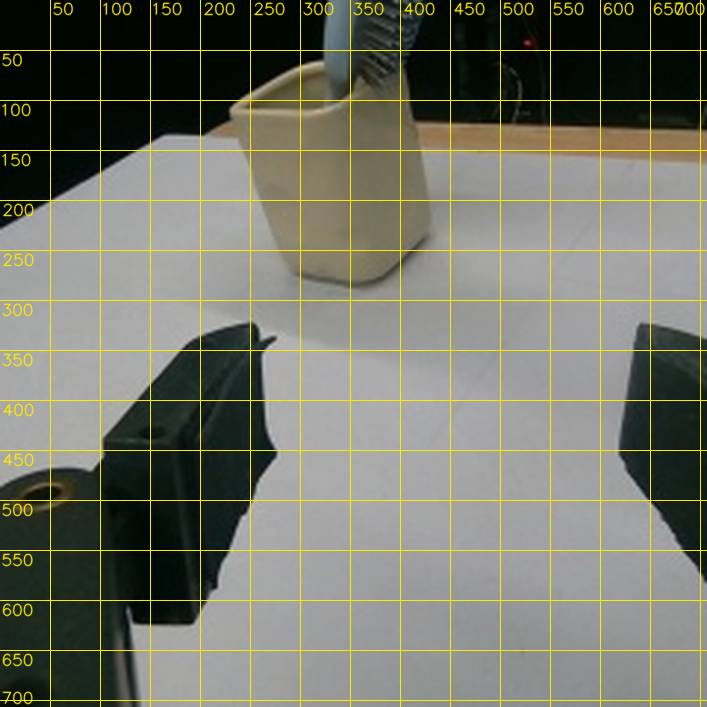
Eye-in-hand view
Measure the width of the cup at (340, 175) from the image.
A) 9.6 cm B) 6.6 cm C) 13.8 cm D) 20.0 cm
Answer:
A
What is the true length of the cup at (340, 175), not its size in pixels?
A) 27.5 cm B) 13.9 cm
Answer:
B
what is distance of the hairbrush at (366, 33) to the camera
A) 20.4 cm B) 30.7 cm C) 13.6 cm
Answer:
B
